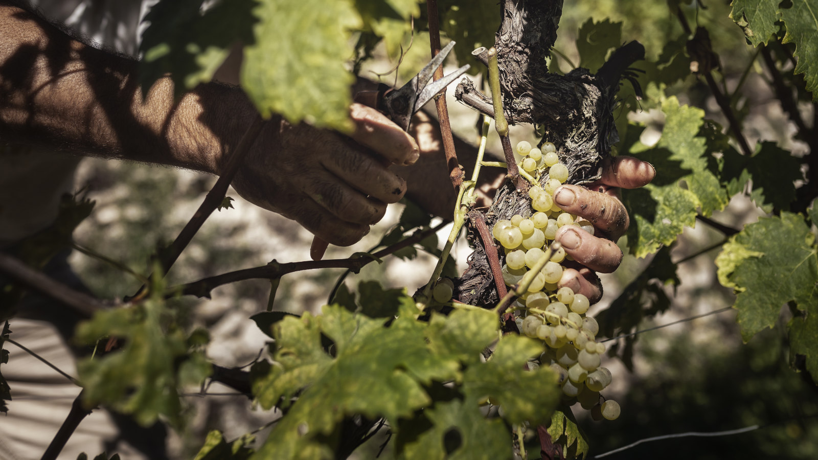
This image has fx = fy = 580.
**Question:** how long the grape leaf at (359, 369) is in centimetres? Leave out the unit.
**Answer:** 12.6

**Question:** What gripper opening do I need for the grape stem at (526, 279) in centimetres? Leave out the unit.
**Answer:** 0.6

**Question:** How far is the grape leaf at (359, 369) from the pruning shears at (403, 107) in centimetres? Leave out the unit.
**Answer:** 19.8

**Question:** Depth of the bunch of white grapes at (543, 291) from the viewer in centimetres? Leave out the unit.
**Answer:** 40.2

